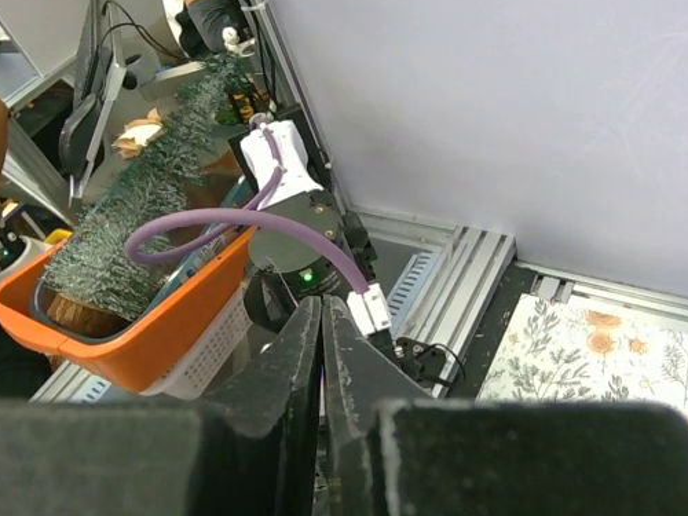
Q: Along the viewing direction, how far away is the spot at pixel column 665, row 291? A rough figure will do.
A: about 71 cm
Q: How far back from the lens is the spot at pixel column 624, row 58? A rough figure will do.
A: about 51 cm
Q: What distance separates the spot at pixel column 566, row 310 from the camera? A rough figure will do.
A: about 69 cm
Q: I'd like to know which is nearer the camera: the spot at pixel column 445, row 59 or the spot at pixel column 24, row 117.
A: the spot at pixel column 445, row 59
Q: the camera and the spot at pixel column 103, row 431 more than 2 cm apart? Return a boolean.
A: true
Q: How much distance separates the camera from the orange basket at column 156, row 329? A rough figure will do.
A: about 60 cm
Q: Need depth of the spot at pixel column 476, row 3 from the camera. A rough figure will do.
A: about 55 cm
